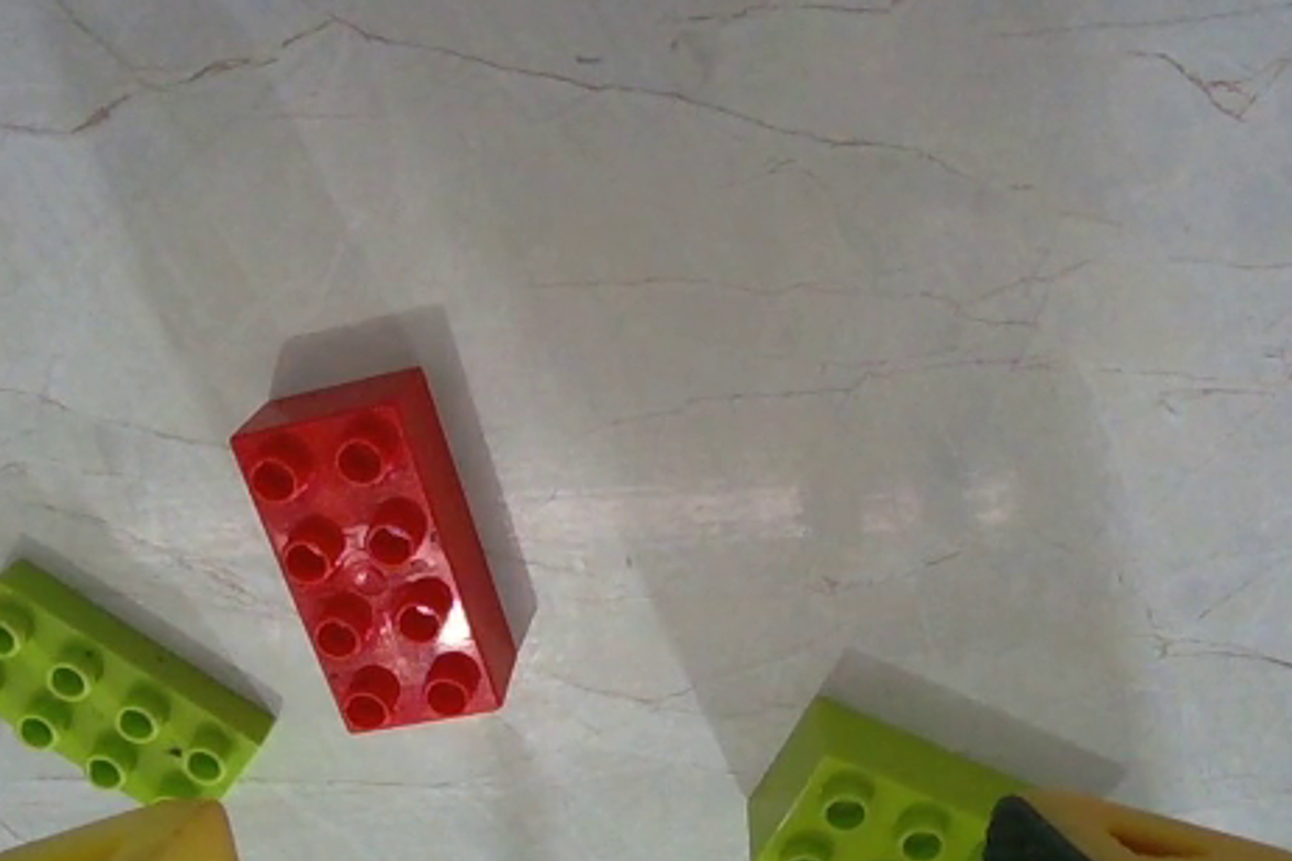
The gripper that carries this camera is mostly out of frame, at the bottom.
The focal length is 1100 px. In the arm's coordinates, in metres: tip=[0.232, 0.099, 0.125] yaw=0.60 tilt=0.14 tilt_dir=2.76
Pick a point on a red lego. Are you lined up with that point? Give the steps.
Red lego: pixel (348, 468)
Where the gripper would land: (654, 419)
Error right in the image: about -0.051 m
Error up in the image: about -0.002 m
Image right, in the arm's axes = (cos(yaw), sin(yaw)) = (cos(0.60), sin(0.60)) = (0.825, 0.565)
Image up, in the arm's axes = (-sin(yaw), cos(yaw)) = (-0.565, 0.825)
Move = error right * image right + error up * image up = -0.051 * (0.825, 0.565) + (-0.002) * (-0.565, 0.825) = (-0.041, -0.030) m
Target = tip + move = (0.232, 0.099) + (-0.041, -0.030) = (0.191, 0.069) m
Length of the move = sqrt((-0.041)^2 + (-0.030)^2) = 0.051 m
Lined up (within 0.02 m)? 0.051 >= 0.02, so no
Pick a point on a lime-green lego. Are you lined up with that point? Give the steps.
Lime-green lego: pixel (43, 661)
Where the gripper would land: (654, 419)
Error right in the image: about -0.124 m
Error up in the image: about -0.051 m
Image right, in the arm's axes = (cos(yaw), sin(yaw)) = (cos(0.60), sin(0.60)) = (0.825, 0.565)
Image up, in the arm's axes = (-sin(yaw), cos(yaw)) = (-0.565, 0.825)
Move = error right * image right + error up * image up = -0.124 * (0.825, 0.565) + (-0.051) * (-0.565, 0.825) = (-0.073, -0.112) m
Target = tip + move = (0.232, 0.099) + (-0.073, -0.112) = (0.159, -0.013) m
Length of the move = sqrt((-0.073)^2 + (-0.112)^2) = 0.134 m
Lined up (within 0.02 m)? 0.134 >= 0.02, so no
